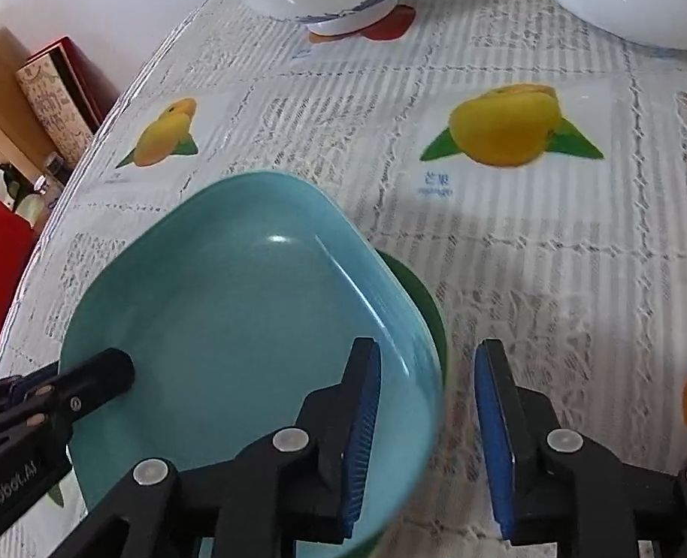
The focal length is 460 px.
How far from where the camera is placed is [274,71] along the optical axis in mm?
308

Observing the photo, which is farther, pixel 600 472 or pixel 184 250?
pixel 184 250

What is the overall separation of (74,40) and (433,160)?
25.95 inches

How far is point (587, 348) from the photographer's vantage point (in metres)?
0.158

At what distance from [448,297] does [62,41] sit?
715 millimetres

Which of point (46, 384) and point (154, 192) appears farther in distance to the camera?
point (154, 192)

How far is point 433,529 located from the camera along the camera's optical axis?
0.150 meters

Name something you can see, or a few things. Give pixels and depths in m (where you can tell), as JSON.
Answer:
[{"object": "teal squarish plate", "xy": [238, 326], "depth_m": 0.169}, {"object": "green plate", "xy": [419, 296]}]

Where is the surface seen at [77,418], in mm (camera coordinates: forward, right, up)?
(148, -101, -53)

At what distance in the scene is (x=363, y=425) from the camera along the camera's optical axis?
0.295 ft

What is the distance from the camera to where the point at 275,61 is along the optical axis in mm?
315

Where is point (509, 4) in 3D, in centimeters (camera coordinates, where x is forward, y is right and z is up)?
(26.7, 11.0, 19.2)

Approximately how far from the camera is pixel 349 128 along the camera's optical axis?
9.93 inches

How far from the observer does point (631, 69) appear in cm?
20.6

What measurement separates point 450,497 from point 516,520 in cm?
10.3

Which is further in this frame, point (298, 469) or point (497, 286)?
point (497, 286)

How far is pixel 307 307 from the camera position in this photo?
161 millimetres

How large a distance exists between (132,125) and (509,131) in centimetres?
30.2
